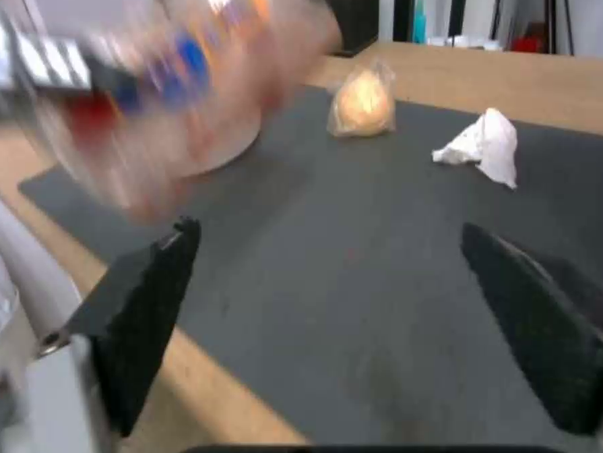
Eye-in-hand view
The spot at [227, 340] is how far from the camera?
A: 10 inches B: 19 inches
=> A
Is the spot at [555, 351] further back in the scene than the spot at [206, 59]?
A: Yes B: No
=> B
Depth check: which is nearer the camera, the spot at [515, 321] or the spot at [541, 71]?
A: the spot at [541, 71] B: the spot at [515, 321]
=> B
From where the camera sits, does the spot at [472, 207] lie nearer than the spot at [48, 379]?
A: No B: Yes
=> A
